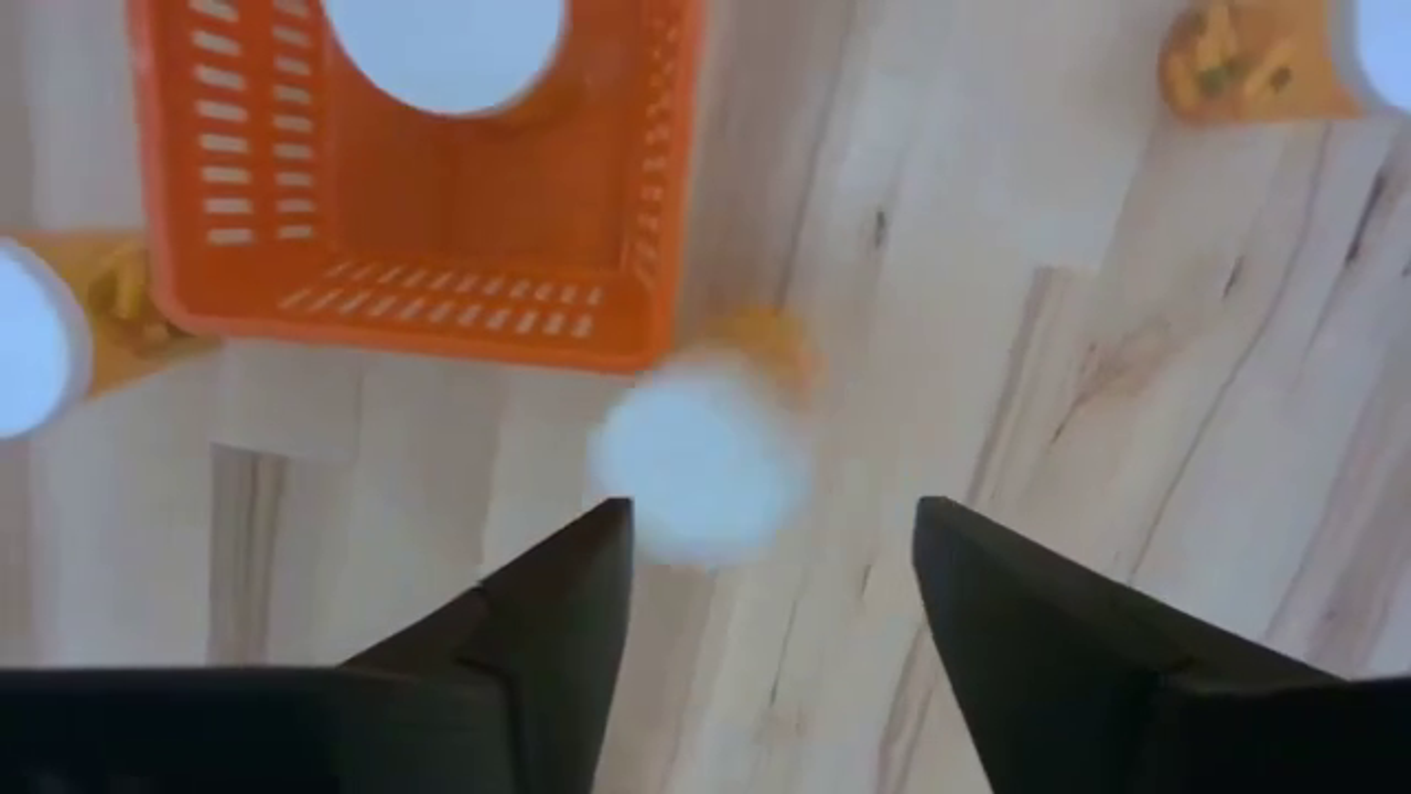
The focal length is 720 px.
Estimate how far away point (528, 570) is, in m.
0.078
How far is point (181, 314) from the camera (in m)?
0.155
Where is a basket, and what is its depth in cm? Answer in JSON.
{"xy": [408, 188], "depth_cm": 20.5}
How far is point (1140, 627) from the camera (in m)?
0.065
